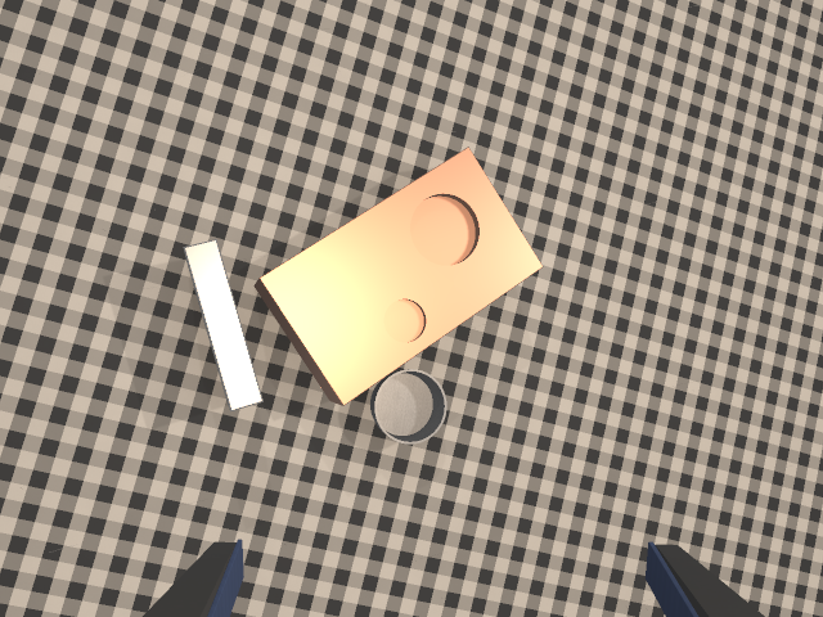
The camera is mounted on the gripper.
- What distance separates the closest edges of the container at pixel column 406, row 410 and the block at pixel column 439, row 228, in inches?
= 0.2
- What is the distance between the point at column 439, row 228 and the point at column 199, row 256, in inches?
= 5.4
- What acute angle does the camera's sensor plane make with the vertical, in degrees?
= 74
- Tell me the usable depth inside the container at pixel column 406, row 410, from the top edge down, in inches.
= 0.8
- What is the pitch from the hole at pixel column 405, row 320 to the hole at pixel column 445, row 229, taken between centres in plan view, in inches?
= 2.3
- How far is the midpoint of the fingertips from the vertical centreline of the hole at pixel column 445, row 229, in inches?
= 5.6
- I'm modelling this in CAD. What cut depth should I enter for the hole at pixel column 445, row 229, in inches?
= 0.3
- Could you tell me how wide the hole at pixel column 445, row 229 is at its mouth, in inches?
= 1.6
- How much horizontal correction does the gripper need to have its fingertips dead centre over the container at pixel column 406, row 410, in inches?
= 2.7
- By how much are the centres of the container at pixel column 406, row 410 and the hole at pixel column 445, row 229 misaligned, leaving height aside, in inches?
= 4.1
